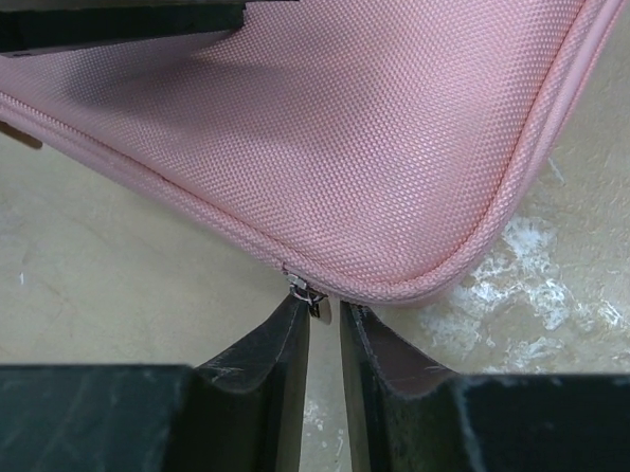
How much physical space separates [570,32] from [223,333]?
0.637 feet

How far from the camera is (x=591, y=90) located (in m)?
0.197

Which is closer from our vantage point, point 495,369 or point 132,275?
point 495,369

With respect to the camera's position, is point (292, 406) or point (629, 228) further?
point (629, 228)

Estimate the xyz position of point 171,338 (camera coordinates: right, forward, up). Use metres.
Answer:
(-0.079, 0.230, -0.056)

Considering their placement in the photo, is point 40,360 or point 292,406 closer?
point 292,406

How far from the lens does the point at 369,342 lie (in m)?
0.091

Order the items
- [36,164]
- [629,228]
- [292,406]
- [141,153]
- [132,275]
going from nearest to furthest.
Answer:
1. [292,406]
2. [141,153]
3. [629,228]
4. [132,275]
5. [36,164]

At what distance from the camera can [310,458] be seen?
0.193 metres

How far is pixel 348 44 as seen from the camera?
0.133 metres

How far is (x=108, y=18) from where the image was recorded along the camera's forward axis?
132mm

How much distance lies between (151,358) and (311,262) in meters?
0.153

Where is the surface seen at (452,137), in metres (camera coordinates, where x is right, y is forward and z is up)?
(0.039, 0.117, 0.028)

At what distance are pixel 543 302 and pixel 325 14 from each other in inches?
5.84

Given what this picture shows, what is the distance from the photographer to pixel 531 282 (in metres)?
0.184

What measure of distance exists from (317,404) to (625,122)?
0.646ft

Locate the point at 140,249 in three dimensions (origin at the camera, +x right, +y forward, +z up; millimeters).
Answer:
(-104, 249, -8)

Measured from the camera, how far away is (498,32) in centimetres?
12.1

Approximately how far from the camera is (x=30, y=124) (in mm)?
163

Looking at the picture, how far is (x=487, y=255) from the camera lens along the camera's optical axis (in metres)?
0.193

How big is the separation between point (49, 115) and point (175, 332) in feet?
0.405

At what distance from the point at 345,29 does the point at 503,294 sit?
0.431ft

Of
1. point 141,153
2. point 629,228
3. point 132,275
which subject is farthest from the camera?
point 132,275
